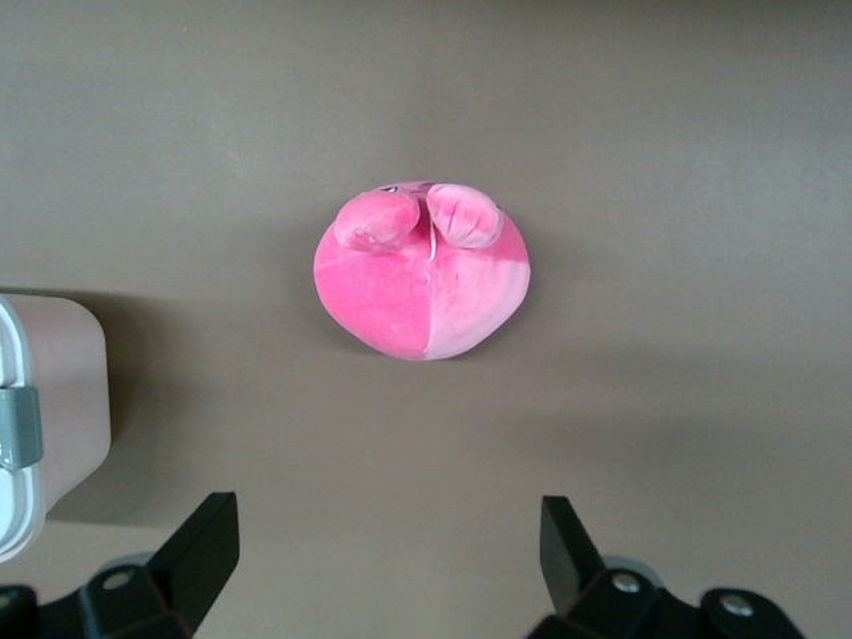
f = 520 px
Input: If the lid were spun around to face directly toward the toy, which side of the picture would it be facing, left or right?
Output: right
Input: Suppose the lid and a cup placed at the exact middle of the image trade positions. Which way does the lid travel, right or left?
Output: right
